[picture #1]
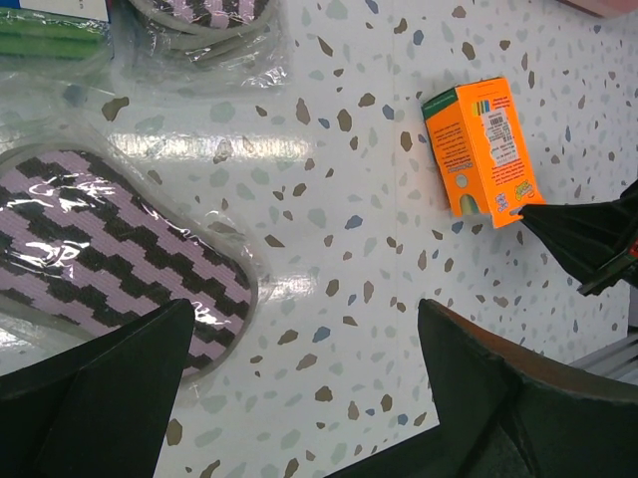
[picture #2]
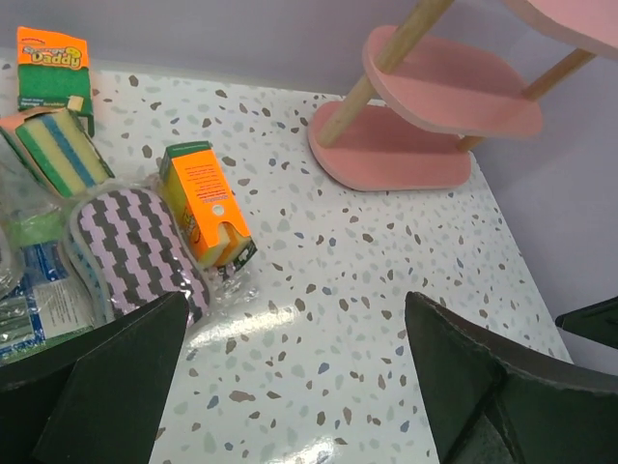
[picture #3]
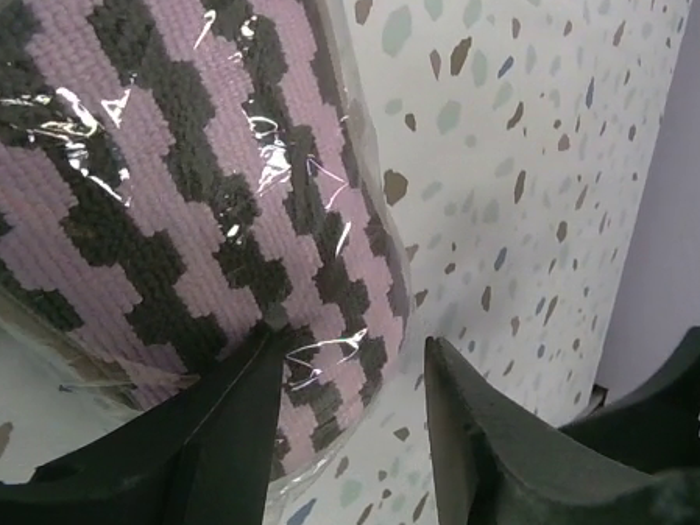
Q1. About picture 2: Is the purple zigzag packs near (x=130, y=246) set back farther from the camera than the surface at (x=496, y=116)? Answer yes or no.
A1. No

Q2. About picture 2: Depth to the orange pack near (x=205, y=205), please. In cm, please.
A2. I'd estimate 36.7 centimetres.

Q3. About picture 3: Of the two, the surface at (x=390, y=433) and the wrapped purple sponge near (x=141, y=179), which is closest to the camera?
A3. That's the wrapped purple sponge near (x=141, y=179).

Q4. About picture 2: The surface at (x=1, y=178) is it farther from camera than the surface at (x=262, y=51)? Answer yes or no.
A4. No

